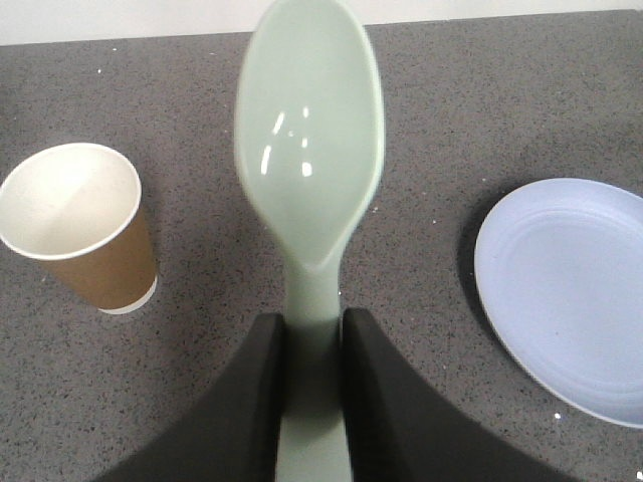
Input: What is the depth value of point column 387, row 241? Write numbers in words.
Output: eighteen inches
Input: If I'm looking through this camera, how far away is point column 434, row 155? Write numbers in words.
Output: twenty inches
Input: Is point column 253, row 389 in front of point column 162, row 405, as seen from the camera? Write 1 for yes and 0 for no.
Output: 1
